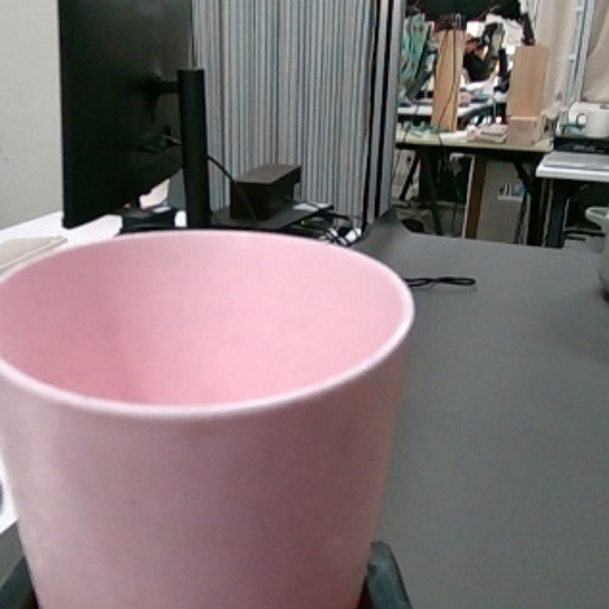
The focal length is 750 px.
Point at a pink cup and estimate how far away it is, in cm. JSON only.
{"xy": [194, 385], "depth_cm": 15.2}
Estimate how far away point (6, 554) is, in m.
0.56
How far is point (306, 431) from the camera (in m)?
0.09
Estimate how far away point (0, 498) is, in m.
0.64
